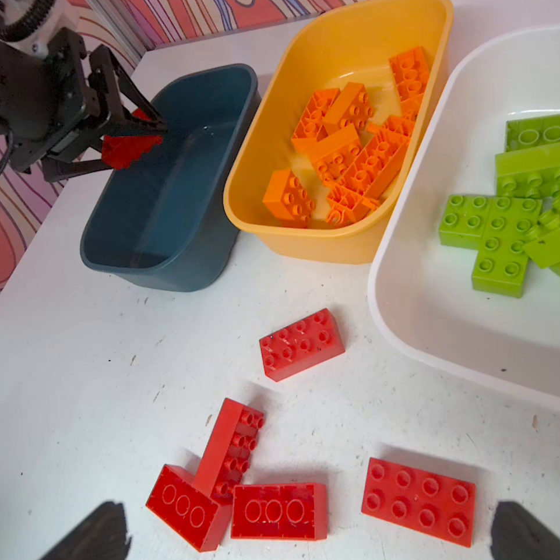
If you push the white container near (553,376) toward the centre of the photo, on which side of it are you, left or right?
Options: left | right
right
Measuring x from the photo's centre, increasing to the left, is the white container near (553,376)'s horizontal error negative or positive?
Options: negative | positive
negative
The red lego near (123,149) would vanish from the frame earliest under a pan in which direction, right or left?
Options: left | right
right
